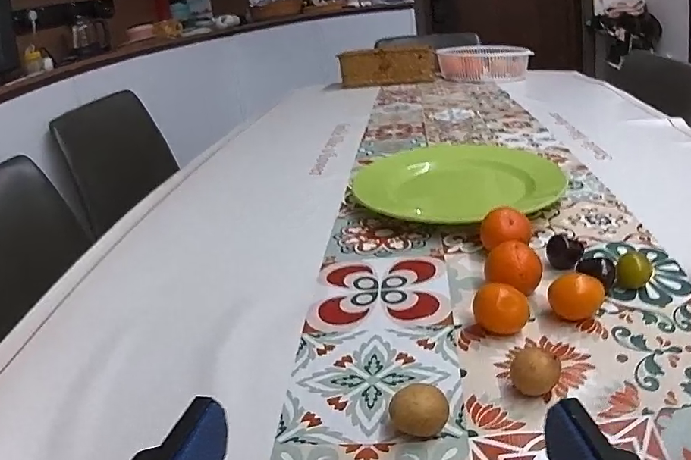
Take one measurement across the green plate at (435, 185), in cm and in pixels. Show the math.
Physical size ≈ 21.4 cm
Opposite edges: (352, 184), (566, 184)
Apparent size = 566 - 352 = 214 px
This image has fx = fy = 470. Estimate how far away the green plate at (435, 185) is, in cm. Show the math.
Depth = focal length × physical size / apparent size = 470 × 21.4 / 214 = 47.0 cm
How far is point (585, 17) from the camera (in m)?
2.045
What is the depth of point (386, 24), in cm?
190.6
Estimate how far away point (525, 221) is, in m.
0.344
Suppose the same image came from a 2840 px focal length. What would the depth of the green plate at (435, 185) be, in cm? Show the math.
Depth = focal length × physical size / apparent size = 2840 × 21.4 / 214 = 284.0 cm
